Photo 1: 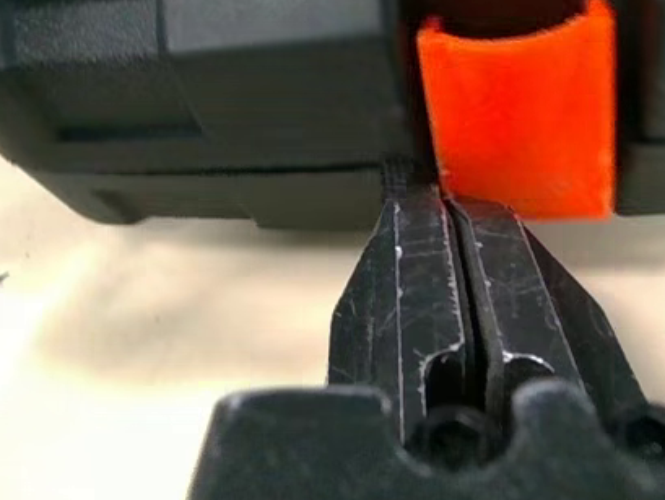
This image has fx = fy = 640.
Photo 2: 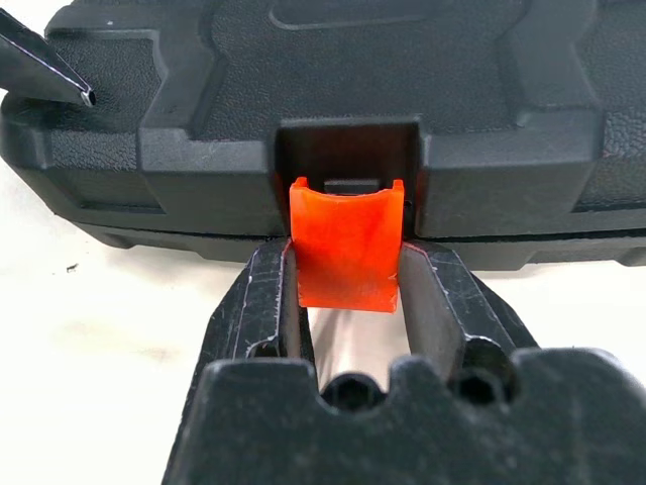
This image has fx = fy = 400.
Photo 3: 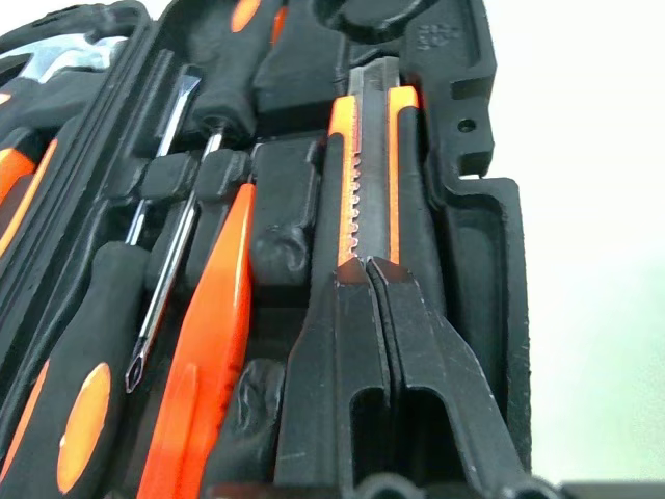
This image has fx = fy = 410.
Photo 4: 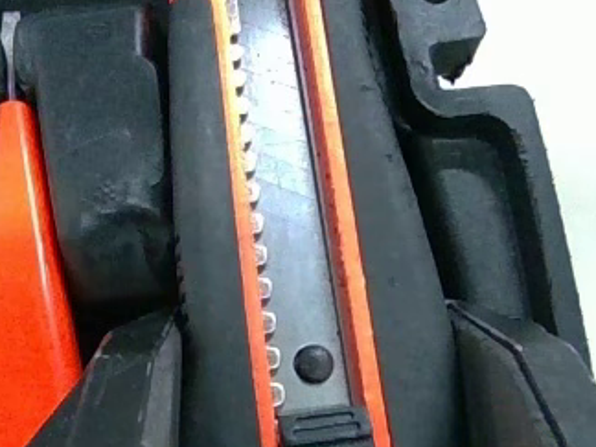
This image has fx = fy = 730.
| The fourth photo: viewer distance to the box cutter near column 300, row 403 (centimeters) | 9.3 |
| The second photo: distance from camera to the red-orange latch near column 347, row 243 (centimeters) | 10.1 |
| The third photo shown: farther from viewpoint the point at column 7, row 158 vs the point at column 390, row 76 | point at column 7, row 158 |
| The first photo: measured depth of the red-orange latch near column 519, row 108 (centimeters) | 9.0 |
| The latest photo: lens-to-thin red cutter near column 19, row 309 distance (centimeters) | 9.1 |
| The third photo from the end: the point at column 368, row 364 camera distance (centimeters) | 12.7 |
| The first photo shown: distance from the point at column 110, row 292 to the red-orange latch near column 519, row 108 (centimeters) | 10.1 |
